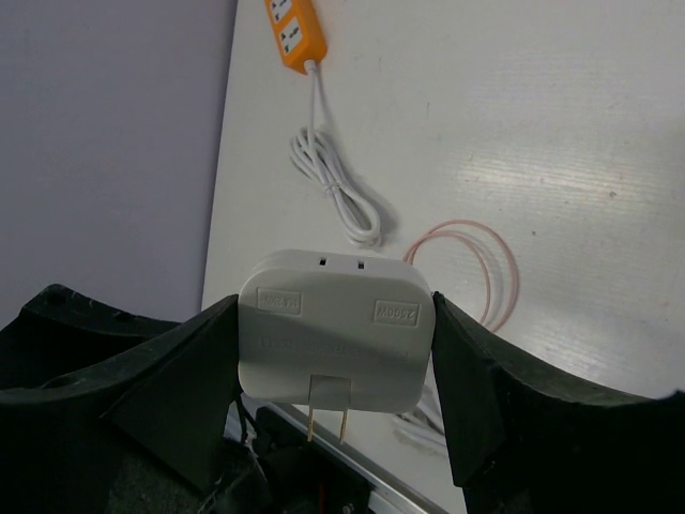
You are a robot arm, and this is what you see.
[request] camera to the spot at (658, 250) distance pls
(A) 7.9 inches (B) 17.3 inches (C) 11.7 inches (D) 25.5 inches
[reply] (C) 11.7 inches
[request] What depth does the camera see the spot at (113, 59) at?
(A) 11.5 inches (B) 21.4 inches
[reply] (B) 21.4 inches
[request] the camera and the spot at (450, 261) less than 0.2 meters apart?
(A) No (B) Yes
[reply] (A) No
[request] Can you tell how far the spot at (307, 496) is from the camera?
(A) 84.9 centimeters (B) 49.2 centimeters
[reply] (B) 49.2 centimeters
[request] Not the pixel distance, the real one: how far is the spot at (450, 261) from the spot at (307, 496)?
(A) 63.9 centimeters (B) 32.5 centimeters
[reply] (B) 32.5 centimeters
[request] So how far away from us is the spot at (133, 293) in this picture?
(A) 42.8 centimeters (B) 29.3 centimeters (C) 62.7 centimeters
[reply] (C) 62.7 centimeters
